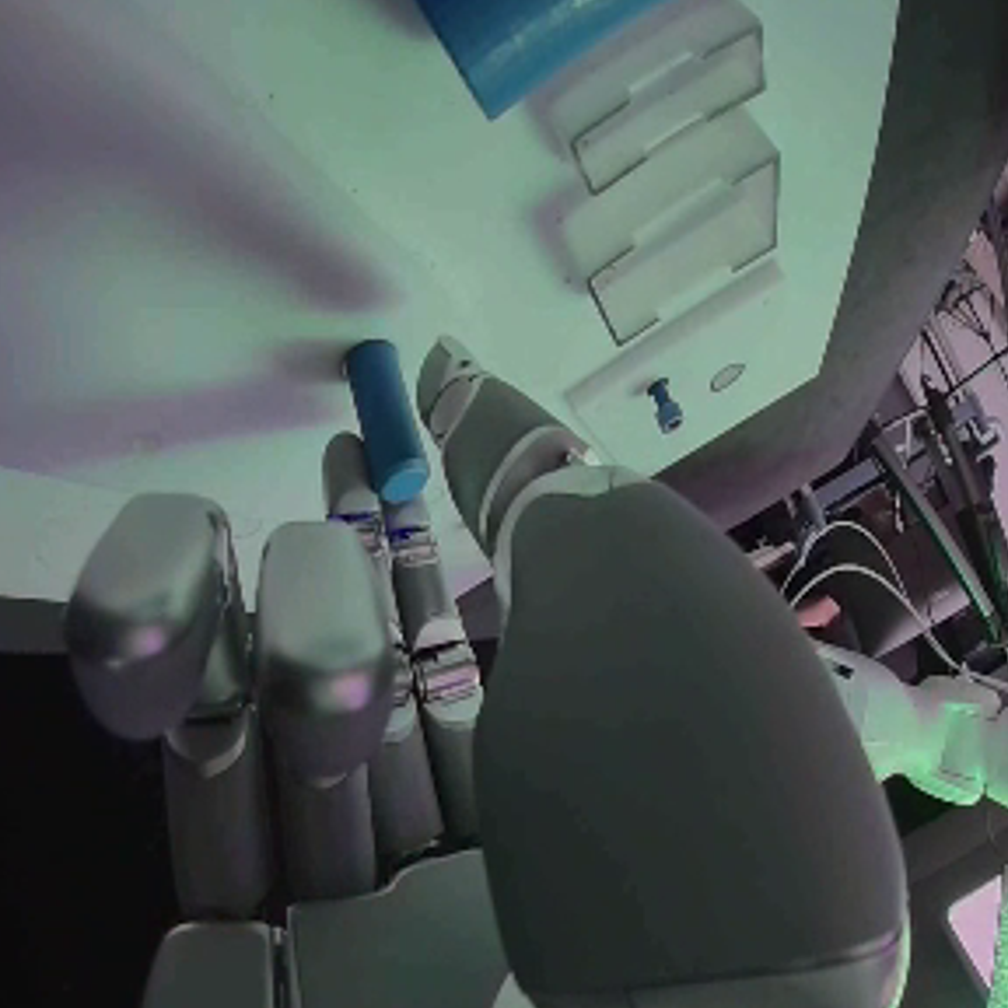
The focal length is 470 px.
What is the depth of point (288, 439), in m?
0.156
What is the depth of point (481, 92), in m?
0.062
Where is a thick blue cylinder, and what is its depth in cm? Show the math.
Pixel: (397, 456)
Opposite edges: (368, 345), (406, 497)
Size in pixels = √((406 − 368)² + (497 − 345)²) = 157 px
Physical size ≈ 4.0 cm
Depth = focal length × physical size / size in pixels = 470 × 4.0 / 157 = 12.0 cm
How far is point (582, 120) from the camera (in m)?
0.093
